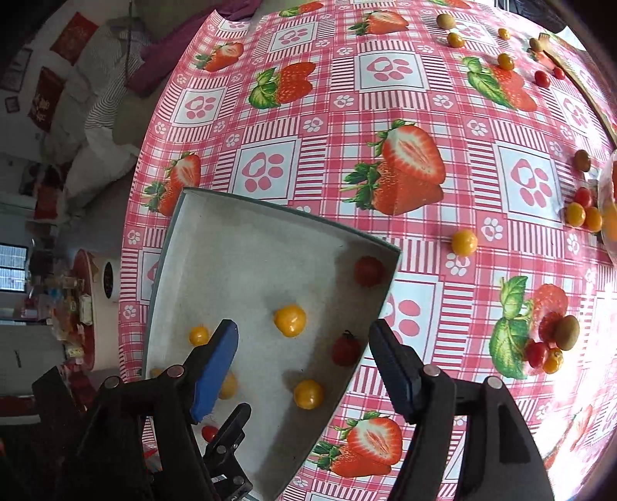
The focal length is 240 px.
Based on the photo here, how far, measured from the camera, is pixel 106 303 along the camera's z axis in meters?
0.95

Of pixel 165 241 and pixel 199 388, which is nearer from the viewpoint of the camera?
pixel 199 388

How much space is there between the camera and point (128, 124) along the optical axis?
2.070ft

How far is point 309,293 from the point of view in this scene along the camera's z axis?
0.19m

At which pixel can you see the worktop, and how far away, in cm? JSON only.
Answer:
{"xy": [385, 96], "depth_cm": 17.5}

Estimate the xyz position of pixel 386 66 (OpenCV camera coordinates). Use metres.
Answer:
(0.088, -0.207, 0.175)

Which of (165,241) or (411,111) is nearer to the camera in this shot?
(411,111)

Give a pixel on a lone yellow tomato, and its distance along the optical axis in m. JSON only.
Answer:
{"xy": [464, 242], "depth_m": 0.135}

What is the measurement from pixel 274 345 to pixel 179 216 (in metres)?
0.16

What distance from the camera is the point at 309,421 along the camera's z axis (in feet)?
0.57

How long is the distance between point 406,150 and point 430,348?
158mm

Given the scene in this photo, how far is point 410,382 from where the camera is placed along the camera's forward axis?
0.07m

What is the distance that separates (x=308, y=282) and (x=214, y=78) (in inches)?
13.45

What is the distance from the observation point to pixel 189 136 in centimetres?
26.5

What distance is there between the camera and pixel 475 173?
14.4 cm

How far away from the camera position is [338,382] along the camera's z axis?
16.9 cm

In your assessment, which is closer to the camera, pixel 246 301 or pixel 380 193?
pixel 380 193

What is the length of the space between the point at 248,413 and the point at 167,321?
155mm

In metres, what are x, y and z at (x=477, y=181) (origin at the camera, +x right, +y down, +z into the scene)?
(0.139, -0.065, 0.143)
